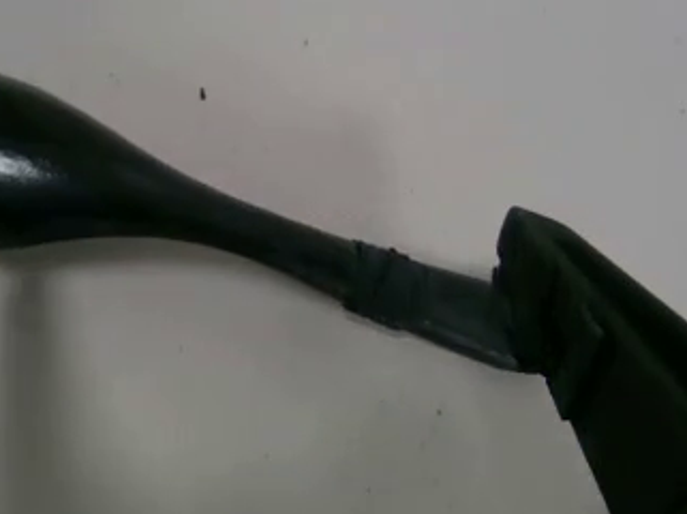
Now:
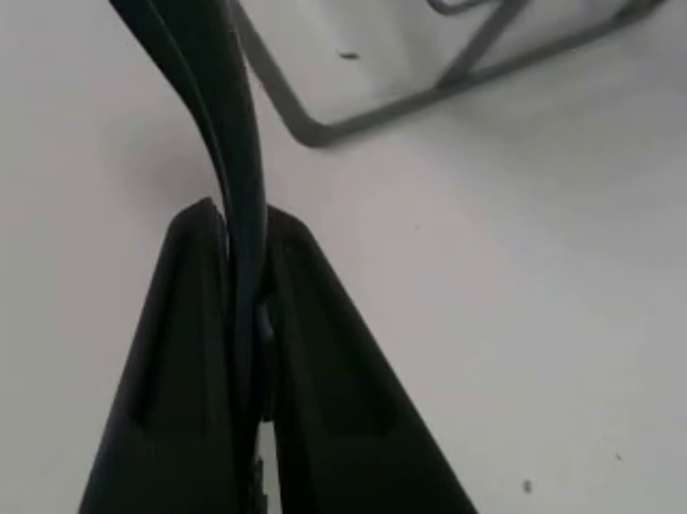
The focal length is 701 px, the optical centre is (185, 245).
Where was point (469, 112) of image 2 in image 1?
out of view
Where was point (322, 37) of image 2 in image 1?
out of view
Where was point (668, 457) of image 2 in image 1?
[356, 30]
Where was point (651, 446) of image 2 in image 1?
[335, 24]
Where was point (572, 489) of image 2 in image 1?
[251, 87]
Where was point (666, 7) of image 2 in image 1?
out of view
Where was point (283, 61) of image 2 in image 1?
out of view
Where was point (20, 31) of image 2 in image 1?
out of view
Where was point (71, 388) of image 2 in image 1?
out of view
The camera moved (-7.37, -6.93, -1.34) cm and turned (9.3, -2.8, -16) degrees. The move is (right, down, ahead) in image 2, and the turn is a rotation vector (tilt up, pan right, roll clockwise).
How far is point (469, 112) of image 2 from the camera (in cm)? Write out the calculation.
Match in image 1: out of view, so can't triangulate
Depth by eye ≈ 21.4 cm
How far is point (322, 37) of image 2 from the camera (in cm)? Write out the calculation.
Match in image 1: out of view, so can't triangulate
Depth by eye ≈ 21.0 cm
